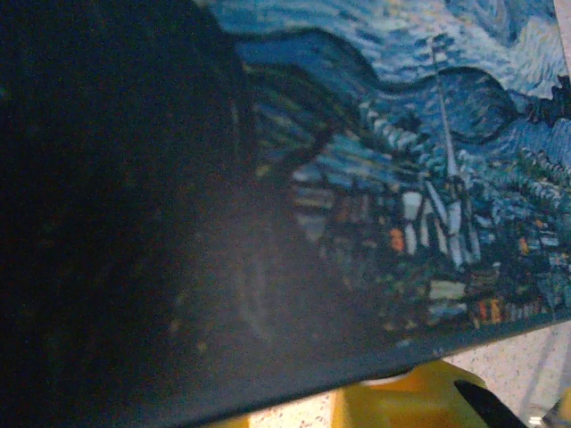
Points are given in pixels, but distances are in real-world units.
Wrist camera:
The vector from the spot at (386, 404) to the spot at (550, 398) has a length of 37.2 cm.
The vector from the spot at (446, 373) to the spot at (552, 389) has a length of 36.0 cm.
The vector from the spot at (500, 389) to the spot at (447, 379) has a length of 26.1 cm.
Ranking the spot at (500, 389) and the spot at (350, 399) by depth, the farther comes out as the spot at (500, 389).
The camera's distance to the spot at (552, 389) comes out to 32.0 cm.
The estimated depth of the spot at (447, 379) from the camera is 6.3 cm.
